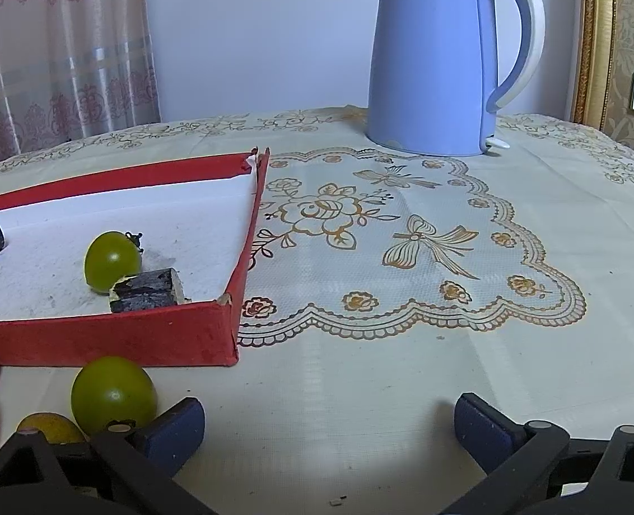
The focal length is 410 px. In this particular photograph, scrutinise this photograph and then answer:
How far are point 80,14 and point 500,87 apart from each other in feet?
3.858

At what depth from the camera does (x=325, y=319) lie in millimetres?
200

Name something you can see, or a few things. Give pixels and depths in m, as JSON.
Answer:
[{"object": "red tray", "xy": [70, 336], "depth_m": 0.156}, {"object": "embroidered tablecloth", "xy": [446, 266], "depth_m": 0.237}, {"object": "blue kettle", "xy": [446, 48], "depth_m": 0.375}, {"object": "green round fruit", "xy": [112, 395], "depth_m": 0.127}]

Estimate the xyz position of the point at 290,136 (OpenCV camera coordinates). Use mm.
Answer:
(-31, -145, 487)

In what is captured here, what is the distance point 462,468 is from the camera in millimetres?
125

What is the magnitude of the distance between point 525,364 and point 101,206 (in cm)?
32.4

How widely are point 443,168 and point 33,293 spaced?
1.176ft

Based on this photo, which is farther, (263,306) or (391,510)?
(263,306)

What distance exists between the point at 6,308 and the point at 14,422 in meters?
0.104

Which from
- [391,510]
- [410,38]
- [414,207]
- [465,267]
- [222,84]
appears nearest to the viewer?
[391,510]

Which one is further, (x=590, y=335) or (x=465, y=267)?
(x=465, y=267)

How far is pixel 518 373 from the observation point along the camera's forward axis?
0.533 ft

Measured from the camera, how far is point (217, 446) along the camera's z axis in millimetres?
139

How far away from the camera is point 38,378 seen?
0.165 m

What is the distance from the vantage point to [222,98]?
1170mm

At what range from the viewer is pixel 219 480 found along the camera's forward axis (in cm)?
12.6

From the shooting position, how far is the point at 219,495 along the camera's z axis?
121mm

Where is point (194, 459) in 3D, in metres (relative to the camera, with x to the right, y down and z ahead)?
(-0.045, 0.072, 0.134)
